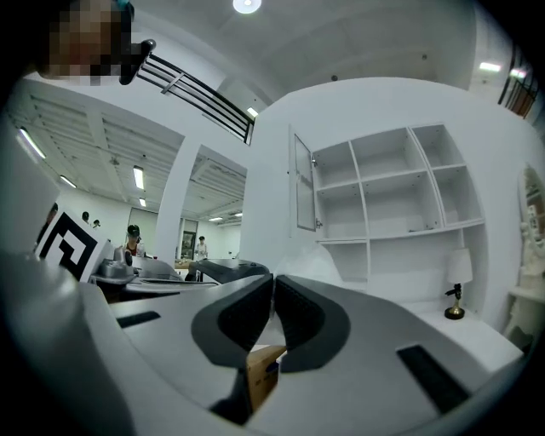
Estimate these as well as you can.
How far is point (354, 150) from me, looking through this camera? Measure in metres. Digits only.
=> 0.800
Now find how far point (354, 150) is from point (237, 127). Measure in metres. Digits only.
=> 2.341
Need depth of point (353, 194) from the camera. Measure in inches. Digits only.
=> 32.5
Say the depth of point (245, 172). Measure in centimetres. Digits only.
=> 214.9
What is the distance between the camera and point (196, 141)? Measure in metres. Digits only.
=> 1.402
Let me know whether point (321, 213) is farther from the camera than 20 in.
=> yes
